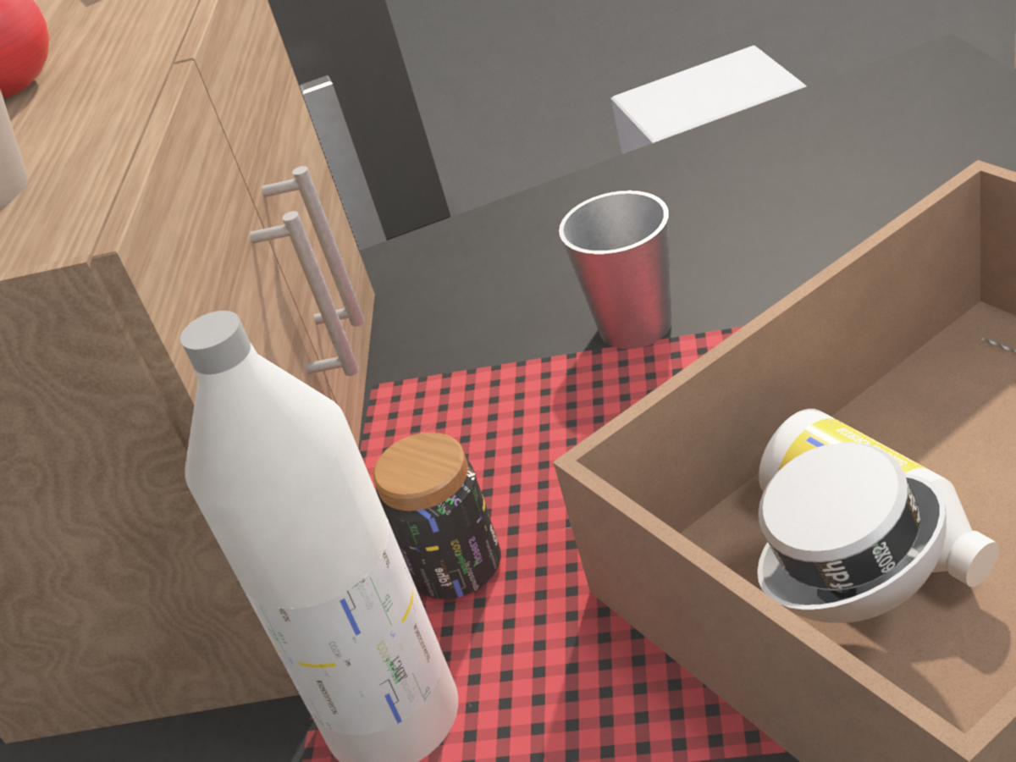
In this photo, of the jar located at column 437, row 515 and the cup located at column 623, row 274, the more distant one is the cup.
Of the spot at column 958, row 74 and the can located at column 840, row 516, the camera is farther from the spot at column 958, row 74.
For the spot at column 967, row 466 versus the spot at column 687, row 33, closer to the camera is the spot at column 967, row 466.
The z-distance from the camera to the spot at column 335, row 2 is 255.8 centimeters.
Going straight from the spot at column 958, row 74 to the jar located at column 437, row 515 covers 75.8 centimeters.
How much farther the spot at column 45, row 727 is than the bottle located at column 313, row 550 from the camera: 19.6 centimeters.
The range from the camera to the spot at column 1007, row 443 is 86.0 centimeters.
